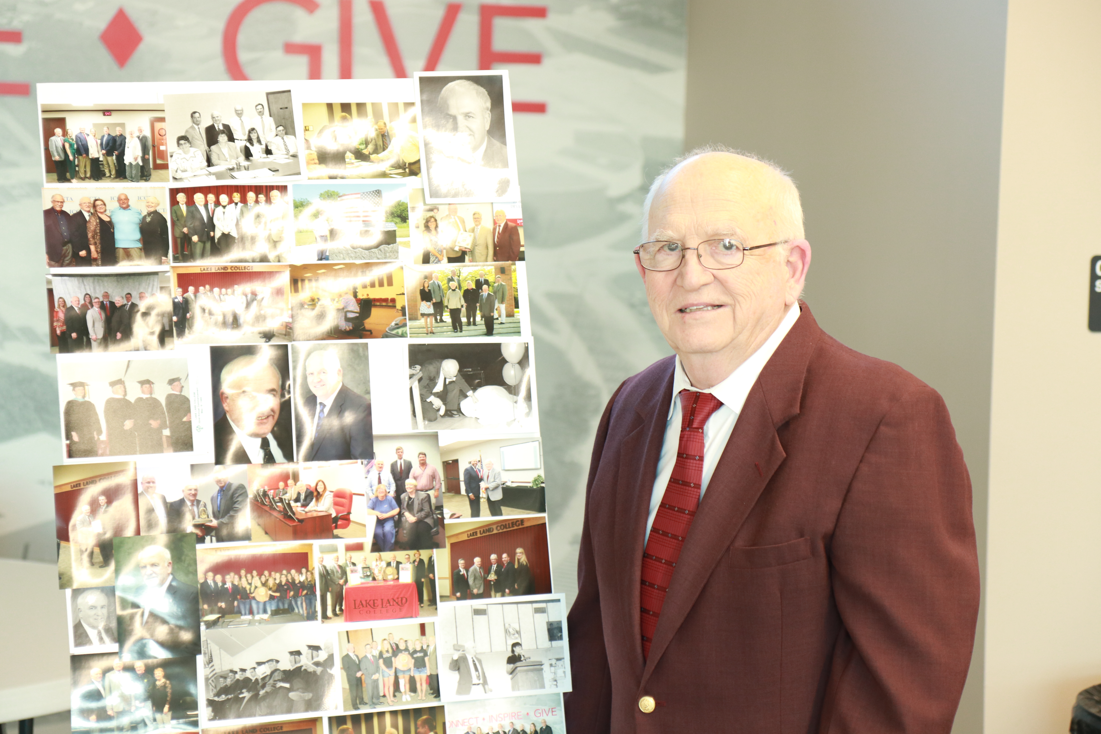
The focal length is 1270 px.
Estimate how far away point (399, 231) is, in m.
1.334
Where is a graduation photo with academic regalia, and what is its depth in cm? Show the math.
Position in the image: (127, 404)
Edge pixels: (62, 410), (204, 391)
Size in the image = sqrt((204 - 62)**2 + (410 - 391)**2) = 143 px
Actual size ~ 14.4 cm
Depth = focal length * actual size / size in the image = 1270 * 14.4 / 143 = 127.9 cm
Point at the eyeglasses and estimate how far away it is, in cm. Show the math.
Position in the image: (705, 251)
Edge pixels: (634, 253), (786, 240)
Size in the image = sqrt((786 - 634)**2 + (253 - 240)**2) = 153 px
Actual size ~ 14.9 cm
Depth = focal length * actual size / size in the image = 1270 * 14.9 / 153 = 123.7 cm
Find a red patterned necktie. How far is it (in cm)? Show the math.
Position in the image: (674, 508)
Edge pixels: (643, 656), (702, 394)
Size in the image = sqrt((702 - 643)**2 + (656 - 394)**2) = 269 px
Actual size ~ 26.7 cm
Depth = focal length * actual size / size in the image = 1270 * 26.7 / 269 = 126.1 cm
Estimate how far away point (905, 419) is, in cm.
113.8
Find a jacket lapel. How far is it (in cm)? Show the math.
Position in the image: (737, 479)
Edge pixels: (644, 680), (812, 317)
Size in the image = sqrt((812 - 644)**2 + (680 - 317)**2) = 400 px
Actual size ~ 37.7 cm
Depth = focal length * actual size / size in the image = 1270 * 37.7 / 400 = 119.7 cm
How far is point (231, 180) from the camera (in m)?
1.304
